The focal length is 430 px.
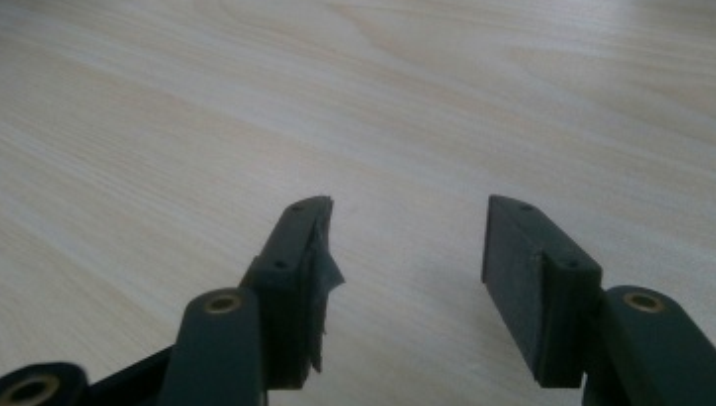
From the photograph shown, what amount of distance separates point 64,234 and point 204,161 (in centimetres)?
6.5

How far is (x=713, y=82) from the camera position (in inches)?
5.38

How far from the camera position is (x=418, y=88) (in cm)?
16.5

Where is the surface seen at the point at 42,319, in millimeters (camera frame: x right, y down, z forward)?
(-118, 44, 163)

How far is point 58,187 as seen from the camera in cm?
19.1

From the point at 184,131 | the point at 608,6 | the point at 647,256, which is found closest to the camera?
the point at 647,256

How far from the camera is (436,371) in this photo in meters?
0.122

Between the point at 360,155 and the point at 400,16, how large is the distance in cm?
6.9

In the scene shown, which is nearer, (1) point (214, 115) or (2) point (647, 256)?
(2) point (647, 256)

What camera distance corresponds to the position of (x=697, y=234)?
0.119m

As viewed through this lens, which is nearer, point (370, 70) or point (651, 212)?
point (651, 212)

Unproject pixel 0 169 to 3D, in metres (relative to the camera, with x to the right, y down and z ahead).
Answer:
(-0.168, -0.016, 0.205)

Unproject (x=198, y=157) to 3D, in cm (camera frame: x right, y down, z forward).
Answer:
(-6.5, -1.9, 17.8)

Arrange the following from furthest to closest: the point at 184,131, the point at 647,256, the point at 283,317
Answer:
the point at 184,131, the point at 647,256, the point at 283,317

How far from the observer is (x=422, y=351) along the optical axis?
0.125 metres

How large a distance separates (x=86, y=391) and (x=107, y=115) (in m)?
0.181

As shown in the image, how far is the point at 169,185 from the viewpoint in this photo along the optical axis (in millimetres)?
175

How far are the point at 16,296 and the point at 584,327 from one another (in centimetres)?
19.9

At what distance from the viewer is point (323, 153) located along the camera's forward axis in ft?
0.534

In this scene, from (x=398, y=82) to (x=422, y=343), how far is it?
9.8 cm

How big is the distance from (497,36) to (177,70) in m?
0.145

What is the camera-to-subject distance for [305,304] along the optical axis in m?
0.074

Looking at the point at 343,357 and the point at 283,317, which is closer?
the point at 283,317
